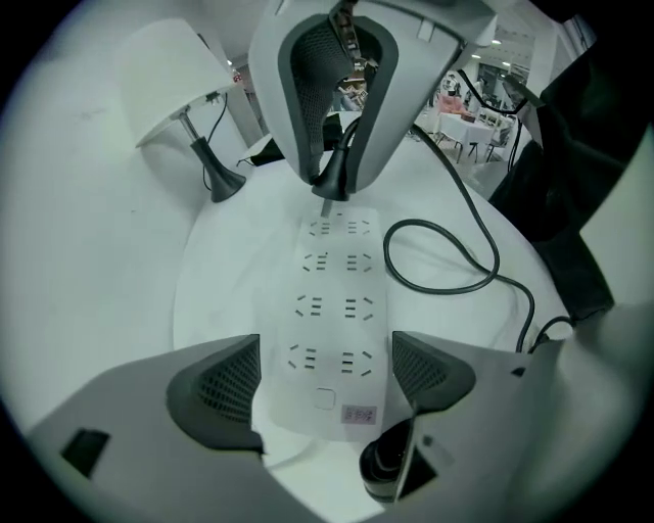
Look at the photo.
**I need to know if the power strip near x=332, y=297 is closer than 5 centimeters to the camera. Yes or no?**
No.

**I need to know if point x=352, y=190 is closer than 4 centimeters to the camera. Yes or no?**
No.

**I need to know if point x=310, y=128 is closer than 5.2 centimeters to the camera. Yes or no?**
No.

**I need to know if point x=402, y=292 is closer than 9.5 centimeters to the camera. Yes or no?**
No.

**I need to know if point x=451, y=205 is closer than 8 centimeters to the camera. Yes or no?**
No.

**I need to know if point x=195, y=215 is closer than 20 centimeters to the camera. Yes or no?**
No.

**If I drew a straight line from point x=310, y=128 to the power strip near x=332, y=297, how long would it be? Give it in cm. Roughly is fine.**
12

